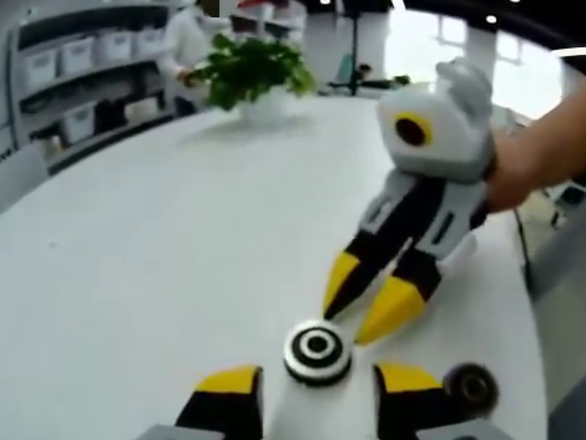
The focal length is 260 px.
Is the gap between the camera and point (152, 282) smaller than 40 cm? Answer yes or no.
yes
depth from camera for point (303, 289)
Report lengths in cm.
21.0 cm
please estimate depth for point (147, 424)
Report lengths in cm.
11.0 cm
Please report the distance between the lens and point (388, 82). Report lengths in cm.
342.7 cm
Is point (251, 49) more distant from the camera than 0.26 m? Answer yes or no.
yes
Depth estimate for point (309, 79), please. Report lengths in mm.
709 mm
